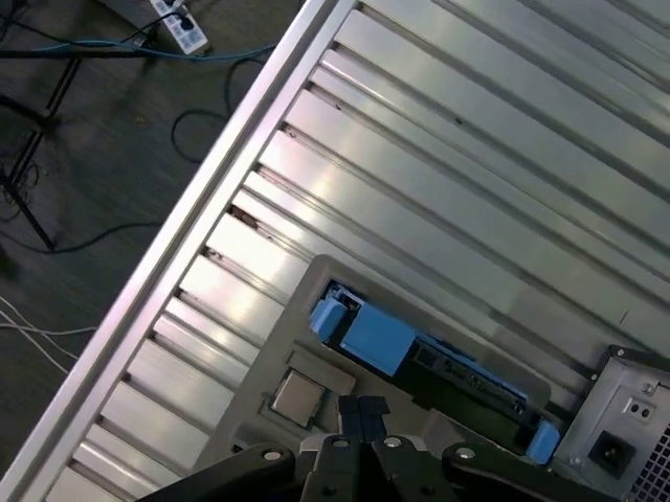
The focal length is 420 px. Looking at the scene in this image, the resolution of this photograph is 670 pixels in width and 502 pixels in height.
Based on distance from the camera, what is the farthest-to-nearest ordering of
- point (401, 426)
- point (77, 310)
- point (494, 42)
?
point (77, 310) > point (494, 42) > point (401, 426)

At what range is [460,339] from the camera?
0.329m

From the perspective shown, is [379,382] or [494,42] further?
[494,42]

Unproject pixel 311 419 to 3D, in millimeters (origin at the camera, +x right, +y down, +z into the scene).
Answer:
(-16, 125, 316)

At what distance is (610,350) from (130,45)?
1.309 metres

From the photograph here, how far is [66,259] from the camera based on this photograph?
1.160m

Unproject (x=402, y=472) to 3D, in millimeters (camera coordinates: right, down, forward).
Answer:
(17, 52, 99)

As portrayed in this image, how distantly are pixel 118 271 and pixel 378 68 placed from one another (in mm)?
1055

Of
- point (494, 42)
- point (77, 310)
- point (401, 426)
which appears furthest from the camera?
point (77, 310)

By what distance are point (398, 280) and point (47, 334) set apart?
1198 mm

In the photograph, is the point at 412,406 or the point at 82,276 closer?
the point at 412,406

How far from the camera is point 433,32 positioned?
1.131ft

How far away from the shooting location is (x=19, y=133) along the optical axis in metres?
1.153

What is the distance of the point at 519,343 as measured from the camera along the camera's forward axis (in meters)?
0.337

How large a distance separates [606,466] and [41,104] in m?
1.448

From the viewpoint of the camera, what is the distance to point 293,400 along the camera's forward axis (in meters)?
0.314

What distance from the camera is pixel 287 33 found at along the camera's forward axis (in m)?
0.340

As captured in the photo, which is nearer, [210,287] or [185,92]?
[210,287]

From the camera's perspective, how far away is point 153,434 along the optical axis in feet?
1.084

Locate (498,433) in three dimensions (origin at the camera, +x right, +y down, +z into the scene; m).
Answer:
(0.072, 0.078, 0.180)

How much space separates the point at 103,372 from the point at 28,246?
1073mm

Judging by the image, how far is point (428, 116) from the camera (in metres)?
0.344

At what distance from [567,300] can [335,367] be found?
7.80 inches
